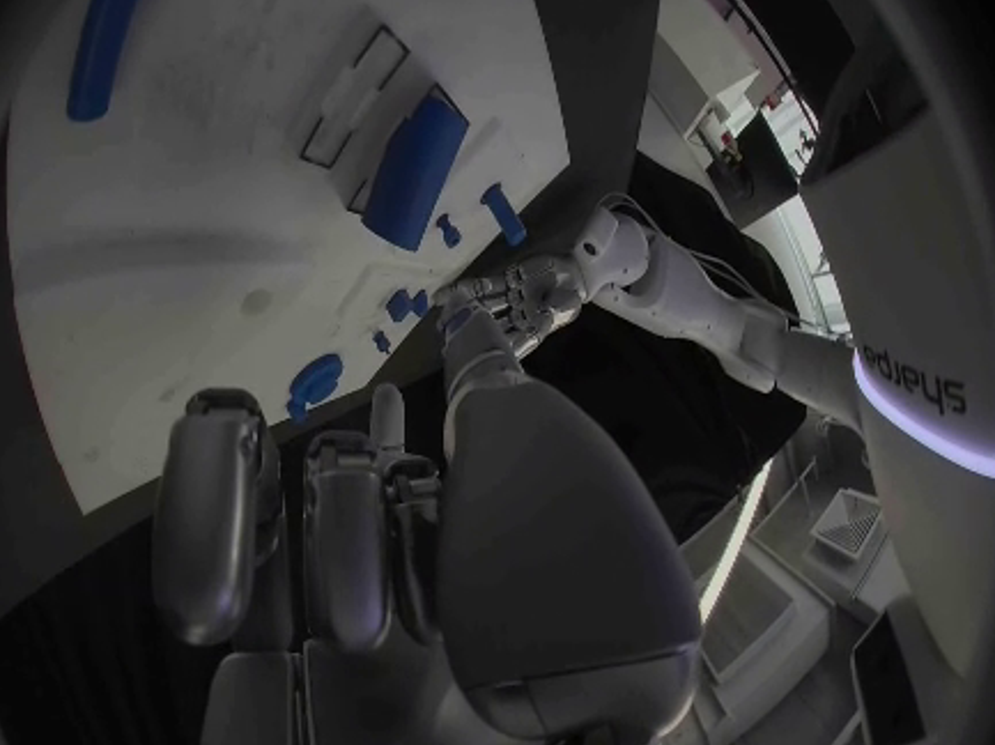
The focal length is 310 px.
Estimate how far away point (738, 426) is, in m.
1.023
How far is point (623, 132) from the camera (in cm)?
29.3
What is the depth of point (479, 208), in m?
0.262
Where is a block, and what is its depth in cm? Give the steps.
Pixel: (412, 171)
Endpoints: (384, 241), (444, 94)
Apparent size = sqrt((444 - 384)^2 + (241 - 94)^2) = 159 px
Real size: about 6.5 cm
Distance = focal length * real size / apparent size = 310 * 6.5 / 159 = 12.7 cm
